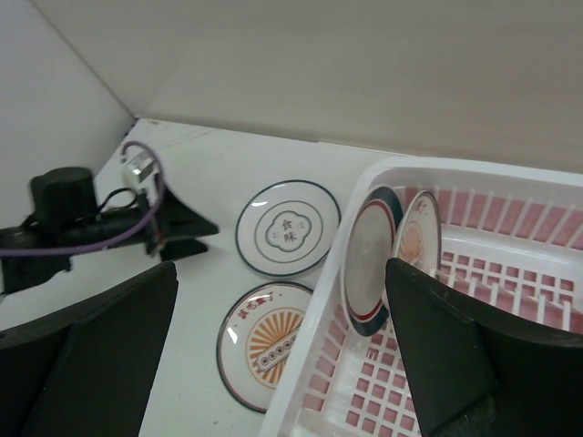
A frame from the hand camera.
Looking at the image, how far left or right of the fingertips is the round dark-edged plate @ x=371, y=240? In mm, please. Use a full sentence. The off-center distance of the round dark-edged plate @ x=371, y=240 from the gripper centerline is 100 millimeters to the right.
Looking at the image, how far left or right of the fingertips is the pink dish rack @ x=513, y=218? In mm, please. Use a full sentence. The off-center distance of the pink dish rack @ x=513, y=218 from the gripper centerline is 275 millimeters to the right.
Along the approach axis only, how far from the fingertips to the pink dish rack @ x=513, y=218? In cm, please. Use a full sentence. Depth-wise, along the approach, the pink dish rack @ x=513, y=218 lies in front of the fingers by 19.9 centimeters.
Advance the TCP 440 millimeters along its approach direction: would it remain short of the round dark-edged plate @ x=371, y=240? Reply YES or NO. NO
